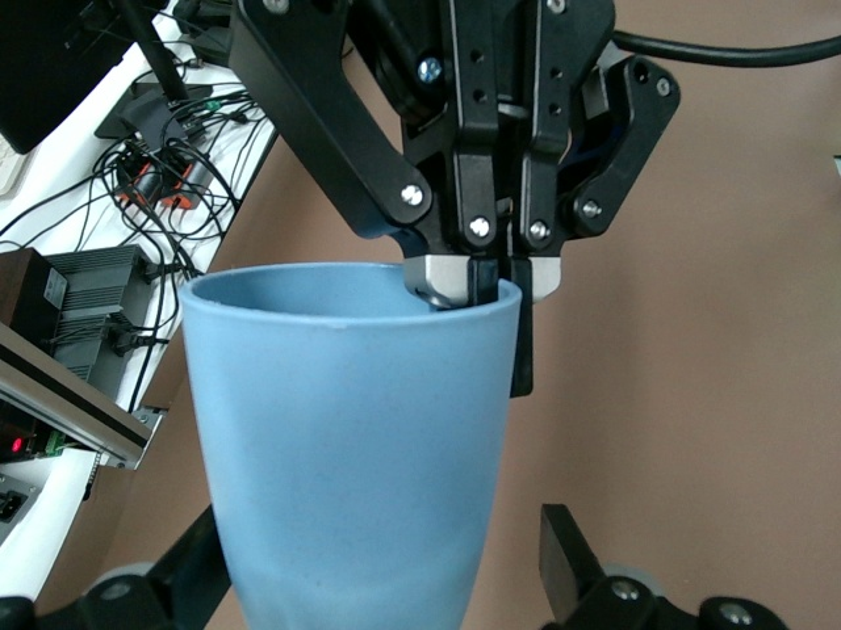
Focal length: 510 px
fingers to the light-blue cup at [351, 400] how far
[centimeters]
approximately 8.3 cm
